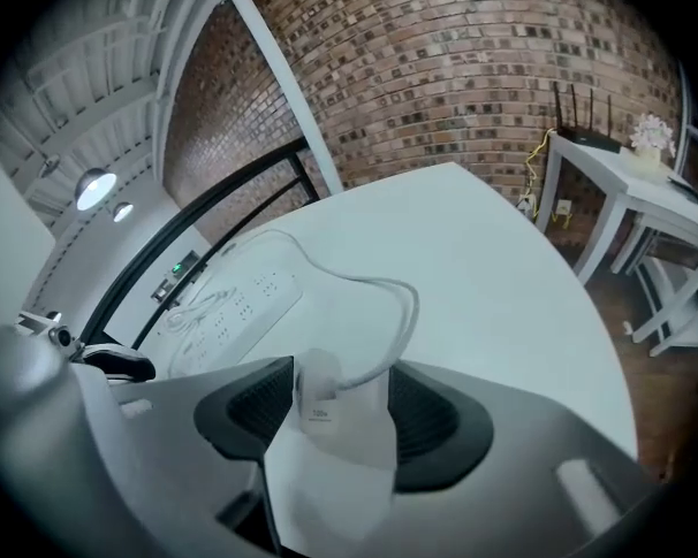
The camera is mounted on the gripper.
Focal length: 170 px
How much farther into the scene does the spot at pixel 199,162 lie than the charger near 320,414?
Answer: 1471 millimetres
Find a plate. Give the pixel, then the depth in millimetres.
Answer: The camera can't see the plate from here.
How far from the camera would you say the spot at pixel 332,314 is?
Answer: 181 millimetres
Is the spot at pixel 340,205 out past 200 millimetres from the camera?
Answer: yes
